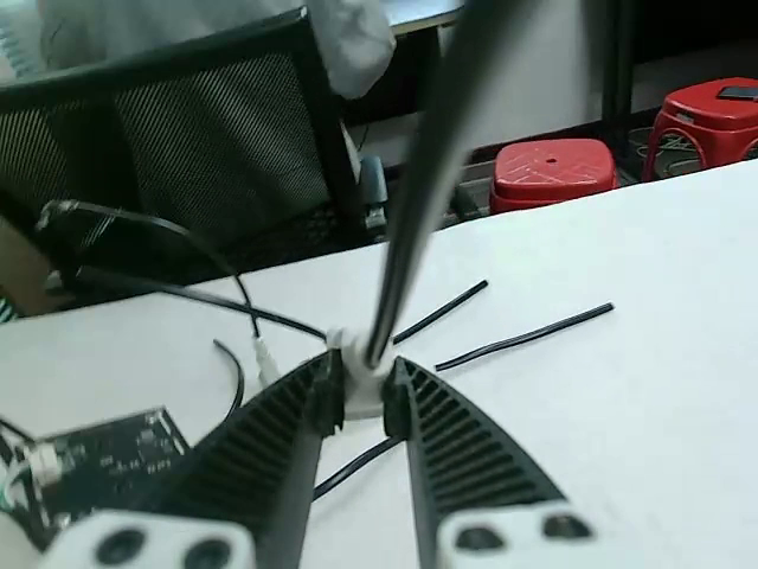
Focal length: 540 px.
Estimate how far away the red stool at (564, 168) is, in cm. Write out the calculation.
Physical size ≈ 23.0 cm
Edge pixels: (494, 180), (612, 161)
Size in the image = √((612 - 494)² + (180 - 161)²) = 120 px
Distance from the camera = focal length × physical size / size in the image = 540 × 23.0 / 120 = 103.5 cm
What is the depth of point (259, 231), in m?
0.71
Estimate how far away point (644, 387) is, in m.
0.30
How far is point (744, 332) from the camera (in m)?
0.32
